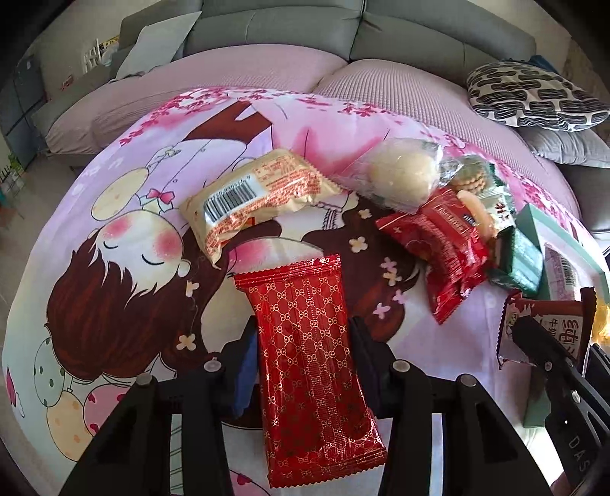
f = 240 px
**Question:** Depth reading at the red patterned packet seen at (313, 366)?
A. 104 millimetres
B. 158 millimetres
**Answer:** A.

**Question:** Depth of the point at (216, 139) from the viewer?
A. 402 millimetres
B. 199 millimetres
C. 99 millimetres
D. 49 millimetres
**Answer:** B.

**Question:** In terms of distance to the camera, which is greater: the point at (447, 396) or the point at (269, 226)?
A. the point at (447, 396)
B. the point at (269, 226)
**Answer:** B.

**Question:** What's nearer the camera in this picture, the point at (355, 388) or the point at (185, 322)?
A. the point at (185, 322)
B. the point at (355, 388)
**Answer:** B.

**Question:** What's the depth to the point at (272, 211)?
A. 361 millimetres
B. 149 millimetres
C. 96 millimetres
D. 232 millimetres
**Answer:** B.

**Question:** Please tell me the depth of the point at (416, 301) as seen from the camera.
A. 142 millimetres
B. 94 millimetres
C. 63 millimetres
D. 42 millimetres
**Answer:** A.

